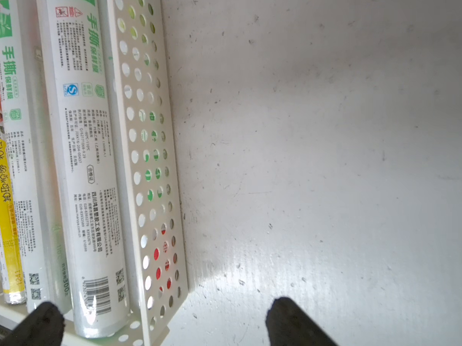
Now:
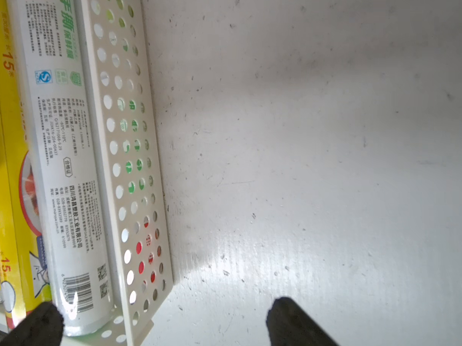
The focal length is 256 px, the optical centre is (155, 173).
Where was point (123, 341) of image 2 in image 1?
[140, 345]
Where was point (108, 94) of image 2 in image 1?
[131, 106]
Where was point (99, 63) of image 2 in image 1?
[123, 77]
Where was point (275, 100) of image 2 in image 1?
[292, 113]
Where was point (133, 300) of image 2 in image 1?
[150, 305]
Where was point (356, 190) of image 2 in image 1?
[374, 203]
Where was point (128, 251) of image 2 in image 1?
[146, 256]
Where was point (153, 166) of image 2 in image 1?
[171, 175]
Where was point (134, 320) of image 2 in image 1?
[151, 325]
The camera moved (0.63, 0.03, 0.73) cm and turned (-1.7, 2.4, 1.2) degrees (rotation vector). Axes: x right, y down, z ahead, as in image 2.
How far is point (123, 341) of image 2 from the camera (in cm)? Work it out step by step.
In image 1: (140, 345)
Lens distortion: small, but non-square pixels can throw off triangulation
Depth by eye ≈ 19.2 cm
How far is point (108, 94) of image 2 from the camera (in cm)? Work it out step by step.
In image 1: (131, 106)
Lens distortion: small, but non-square pixels can throw off triangulation
Depth by eye ≈ 17.4 cm
